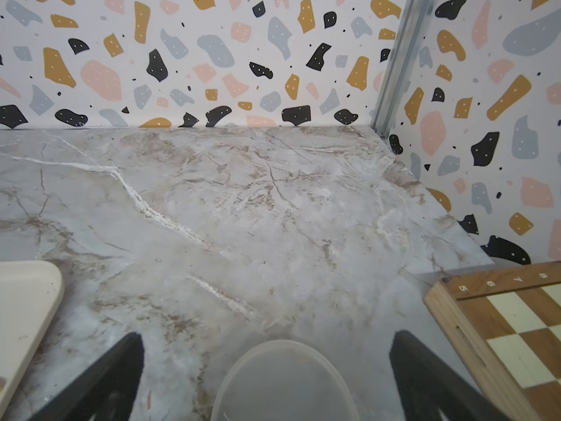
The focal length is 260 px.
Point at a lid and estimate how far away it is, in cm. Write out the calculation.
Position in the image: (282, 388)
Endpoints: (222, 384), (345, 384)
Size in the image = 345 - 222 = 123 px
True size ≈ 8.1 cm
Depth = focal length · true size / size in the image = 260 · 8.1 / 123 = 17.1 cm
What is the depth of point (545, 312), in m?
0.181
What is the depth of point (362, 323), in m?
0.200
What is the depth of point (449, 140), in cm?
37.1
